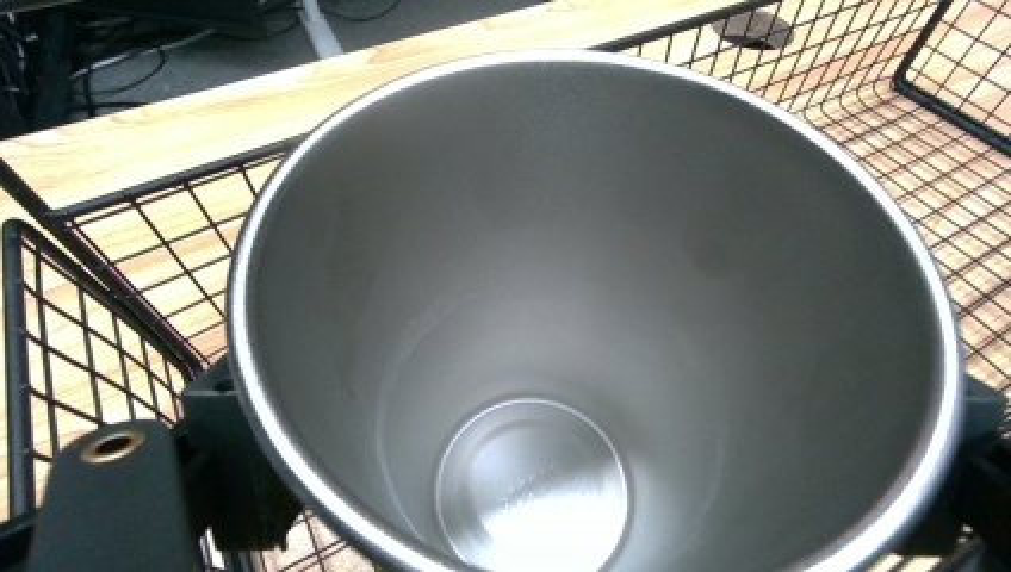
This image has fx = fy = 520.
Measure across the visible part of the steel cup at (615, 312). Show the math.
True size ≈ 7.6 cm
Opposite edges: (230, 312), (950, 312)
Size in the image = 950 − 230 = 720 px
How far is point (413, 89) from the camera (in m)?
0.076
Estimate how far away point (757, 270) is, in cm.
8.5
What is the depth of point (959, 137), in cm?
25.4
